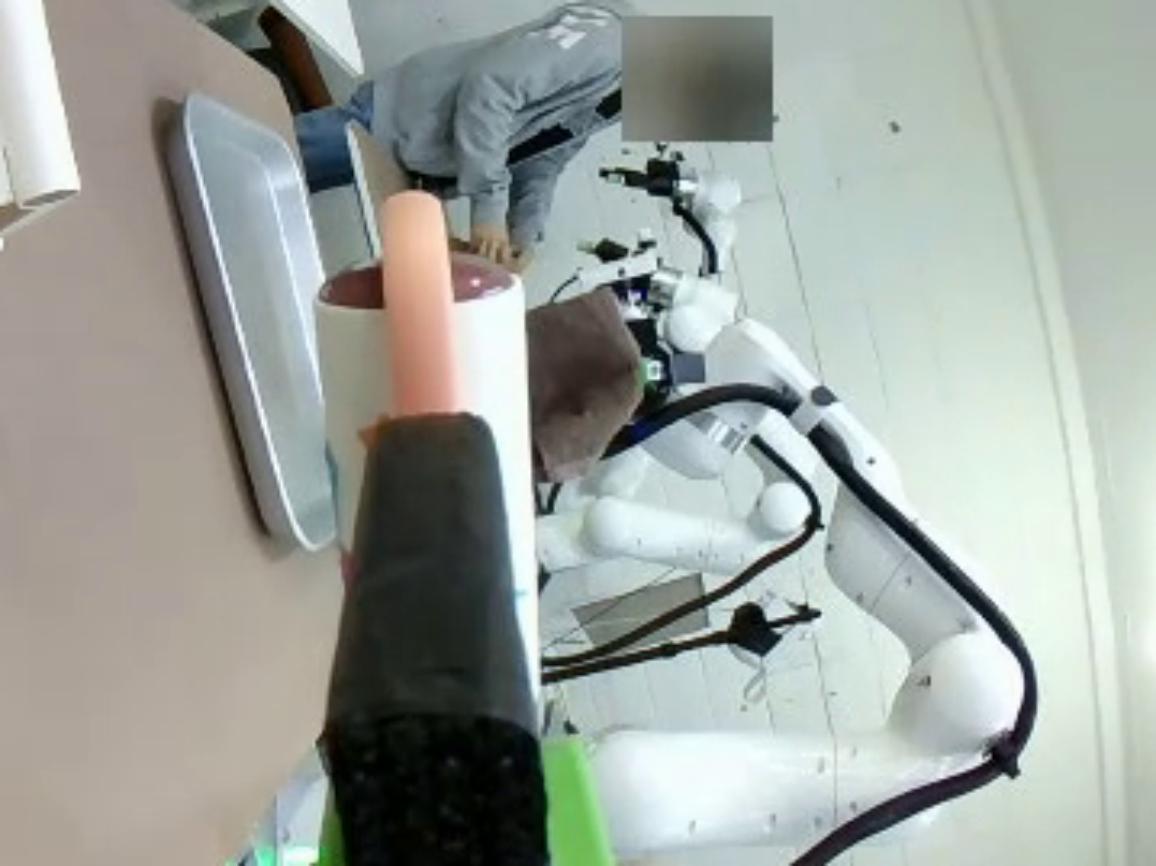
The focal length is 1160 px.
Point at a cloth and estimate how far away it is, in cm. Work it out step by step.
Pixel: (581, 346)
Endpoints: (579, 299), (591, 466)
Apparent span = √((591 − 579)² + (466 − 299)²) = 167 px
Real span ≈ 13.6 cm
Depth = focal length × real span / apparent span = 1160 × 13.6 / 167 = 94.5 cm
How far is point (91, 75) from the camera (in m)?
0.698
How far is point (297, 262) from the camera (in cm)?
109.2
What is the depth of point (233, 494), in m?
0.806
